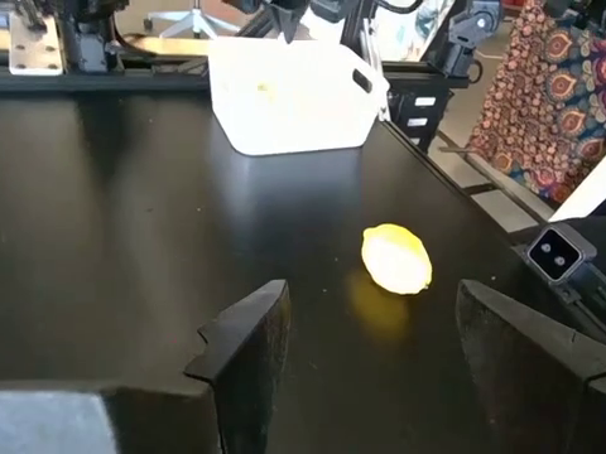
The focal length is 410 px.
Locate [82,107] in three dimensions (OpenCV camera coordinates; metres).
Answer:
(-0.250, -0.136, 0.491)

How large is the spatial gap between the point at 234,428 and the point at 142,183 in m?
0.379

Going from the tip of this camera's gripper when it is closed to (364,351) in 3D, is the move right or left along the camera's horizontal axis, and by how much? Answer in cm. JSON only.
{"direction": "right", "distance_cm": 2.6}

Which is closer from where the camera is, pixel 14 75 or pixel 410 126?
pixel 14 75

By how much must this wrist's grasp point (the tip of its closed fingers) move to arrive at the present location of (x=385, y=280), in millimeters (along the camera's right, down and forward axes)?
(50, 25, 233)

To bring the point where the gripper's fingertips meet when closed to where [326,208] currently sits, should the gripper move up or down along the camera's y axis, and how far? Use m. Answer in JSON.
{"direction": "up", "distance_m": 0.039}

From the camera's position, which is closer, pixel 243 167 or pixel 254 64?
pixel 243 167

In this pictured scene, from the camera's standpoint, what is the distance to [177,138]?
0.478 m

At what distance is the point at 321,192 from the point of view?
0.445 m

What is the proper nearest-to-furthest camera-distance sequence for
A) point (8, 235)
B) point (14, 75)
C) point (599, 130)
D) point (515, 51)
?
point (8, 235) → point (14, 75) → point (599, 130) → point (515, 51)

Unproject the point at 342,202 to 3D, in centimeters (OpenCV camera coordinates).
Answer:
(4.4, -2.6, 43.8)

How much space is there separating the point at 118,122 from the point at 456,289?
406 millimetres

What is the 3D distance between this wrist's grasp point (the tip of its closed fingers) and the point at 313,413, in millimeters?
186

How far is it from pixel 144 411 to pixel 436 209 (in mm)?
448

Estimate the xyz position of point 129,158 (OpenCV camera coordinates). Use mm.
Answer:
(-176, -70, 436)

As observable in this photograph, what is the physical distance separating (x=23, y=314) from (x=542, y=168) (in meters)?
2.224

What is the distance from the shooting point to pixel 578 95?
68.18 inches

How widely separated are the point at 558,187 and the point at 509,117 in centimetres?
44.8

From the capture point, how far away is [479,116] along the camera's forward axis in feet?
7.399

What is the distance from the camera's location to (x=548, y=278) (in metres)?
0.383

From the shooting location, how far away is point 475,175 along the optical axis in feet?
7.411

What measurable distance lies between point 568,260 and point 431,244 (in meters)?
0.130

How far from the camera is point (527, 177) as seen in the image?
2.061 metres

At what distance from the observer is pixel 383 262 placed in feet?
1.113

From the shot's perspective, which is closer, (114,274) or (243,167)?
(114,274)

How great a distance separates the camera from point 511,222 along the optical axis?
1952 millimetres

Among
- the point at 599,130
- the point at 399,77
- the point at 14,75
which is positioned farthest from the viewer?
the point at 599,130
